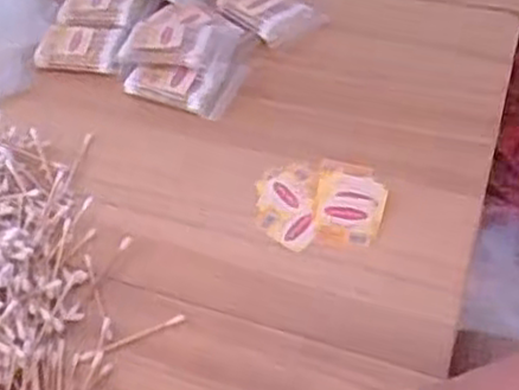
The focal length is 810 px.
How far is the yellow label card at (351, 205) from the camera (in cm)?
58.3
